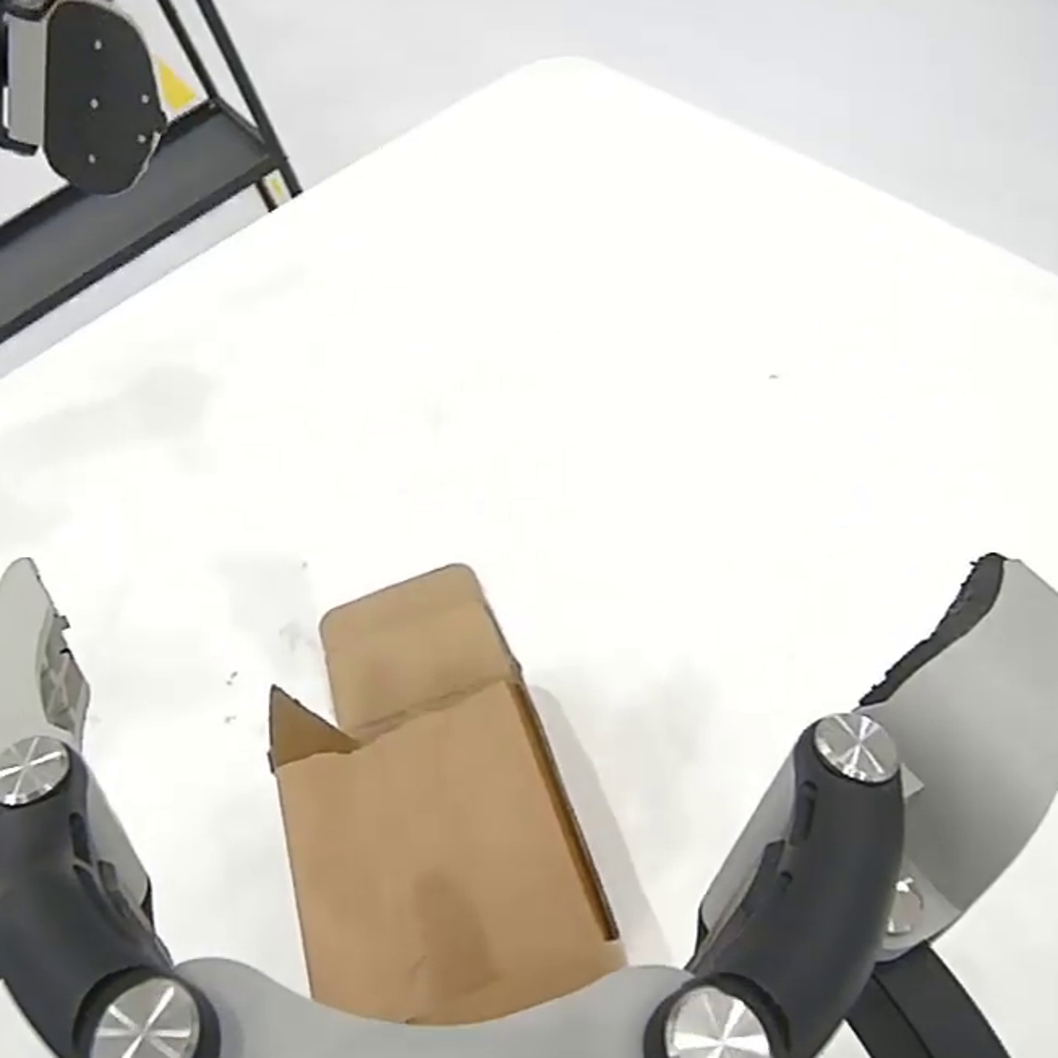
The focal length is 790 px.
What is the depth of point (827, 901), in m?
0.06
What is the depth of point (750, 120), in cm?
159.8
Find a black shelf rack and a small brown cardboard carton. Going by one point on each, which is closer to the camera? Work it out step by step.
Black shelf rack: pixel (219, 154), depth ≈ 121.0 cm
Small brown cardboard carton: pixel (449, 896), depth ≈ 21.3 cm
Comparison: 21.3 < 121.0
Answer: small brown cardboard carton
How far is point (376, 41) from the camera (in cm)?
222.5
